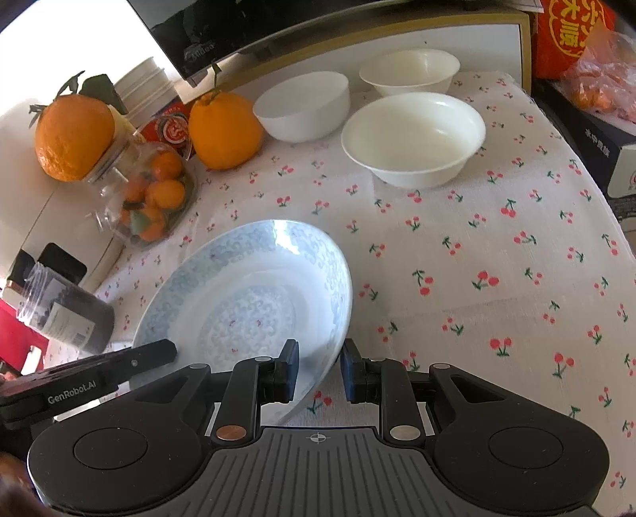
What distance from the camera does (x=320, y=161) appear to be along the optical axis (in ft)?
0.927

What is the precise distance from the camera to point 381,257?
0.204 m

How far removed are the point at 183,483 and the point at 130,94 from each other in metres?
0.405

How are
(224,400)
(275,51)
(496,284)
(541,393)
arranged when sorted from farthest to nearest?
(275,51), (496,284), (541,393), (224,400)

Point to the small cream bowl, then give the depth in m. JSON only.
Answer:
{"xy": [409, 72], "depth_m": 0.285}

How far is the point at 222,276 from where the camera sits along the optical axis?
0.197m

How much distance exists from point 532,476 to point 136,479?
2.94 inches

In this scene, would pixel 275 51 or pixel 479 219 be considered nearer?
pixel 479 219

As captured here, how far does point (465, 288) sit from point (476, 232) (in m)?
0.044

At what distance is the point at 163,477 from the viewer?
1.56 inches

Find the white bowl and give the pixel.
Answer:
(301, 105)

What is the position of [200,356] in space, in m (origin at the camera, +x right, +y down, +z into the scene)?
(-0.078, 0.054, 0.178)

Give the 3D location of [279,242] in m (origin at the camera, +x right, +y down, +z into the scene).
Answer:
(-0.025, -0.021, 0.186)

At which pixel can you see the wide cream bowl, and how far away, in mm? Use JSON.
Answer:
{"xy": [413, 137], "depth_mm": 241}

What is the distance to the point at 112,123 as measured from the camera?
23.0 cm

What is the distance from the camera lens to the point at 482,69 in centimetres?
29.0

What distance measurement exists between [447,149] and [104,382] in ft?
0.985

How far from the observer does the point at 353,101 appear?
32.6cm

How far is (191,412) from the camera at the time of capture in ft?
0.214

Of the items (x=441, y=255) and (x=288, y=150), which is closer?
(x=441, y=255)
